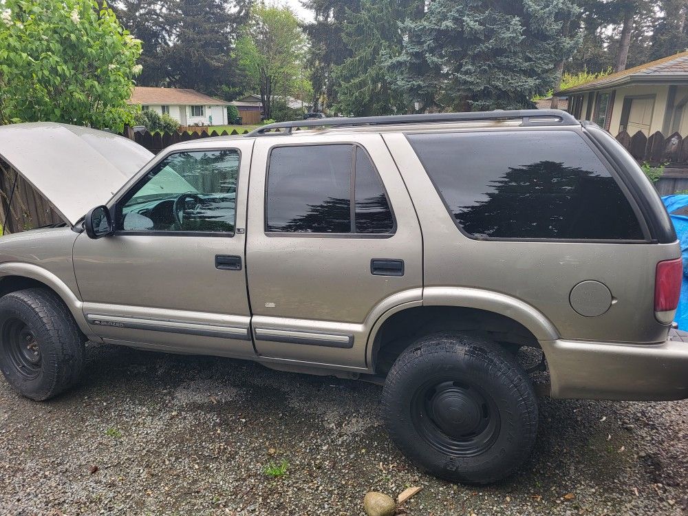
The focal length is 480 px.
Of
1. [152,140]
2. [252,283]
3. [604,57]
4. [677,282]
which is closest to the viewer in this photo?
[677,282]

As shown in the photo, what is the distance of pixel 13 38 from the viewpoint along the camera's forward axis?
511 cm

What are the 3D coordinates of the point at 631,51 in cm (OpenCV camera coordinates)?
(2320, -1666, 3891)

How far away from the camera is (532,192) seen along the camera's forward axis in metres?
2.49

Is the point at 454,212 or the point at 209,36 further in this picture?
the point at 209,36

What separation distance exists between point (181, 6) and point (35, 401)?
159 ft

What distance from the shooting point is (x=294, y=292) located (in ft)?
9.64

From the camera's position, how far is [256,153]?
3072 mm

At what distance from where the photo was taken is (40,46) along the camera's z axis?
522 cm

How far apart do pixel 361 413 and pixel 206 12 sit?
49.3m

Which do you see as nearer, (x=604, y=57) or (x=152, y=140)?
(x=152, y=140)

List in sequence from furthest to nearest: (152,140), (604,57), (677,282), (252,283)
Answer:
(604,57)
(152,140)
(252,283)
(677,282)

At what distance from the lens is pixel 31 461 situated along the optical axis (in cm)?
299

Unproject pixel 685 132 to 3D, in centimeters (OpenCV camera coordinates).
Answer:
(1071, -394, 1513)

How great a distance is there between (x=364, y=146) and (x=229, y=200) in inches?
37.3

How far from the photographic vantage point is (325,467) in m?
2.91

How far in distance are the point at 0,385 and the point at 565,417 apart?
439 cm

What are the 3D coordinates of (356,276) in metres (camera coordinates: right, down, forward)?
(0.07, 0.11, 2.78)

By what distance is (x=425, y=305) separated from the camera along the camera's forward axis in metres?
2.68

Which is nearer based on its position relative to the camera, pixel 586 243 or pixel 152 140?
pixel 586 243

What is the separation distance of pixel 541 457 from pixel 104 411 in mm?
2986

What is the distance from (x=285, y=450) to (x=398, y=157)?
1940mm

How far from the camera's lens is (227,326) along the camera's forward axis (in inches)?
124
